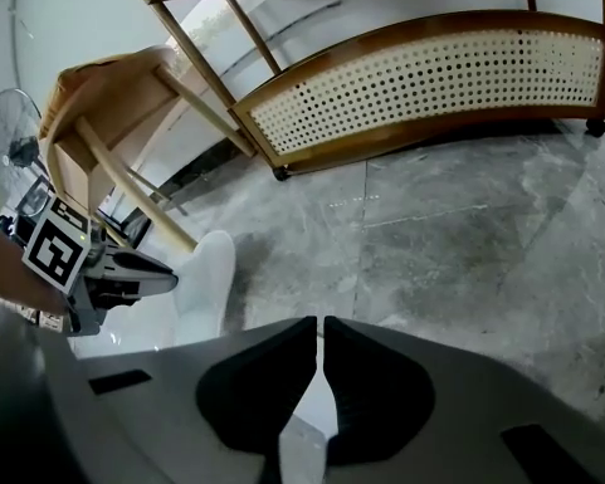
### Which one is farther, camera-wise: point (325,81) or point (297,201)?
point (297,201)

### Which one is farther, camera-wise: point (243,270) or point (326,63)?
point (243,270)

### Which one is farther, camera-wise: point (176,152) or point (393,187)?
point (176,152)

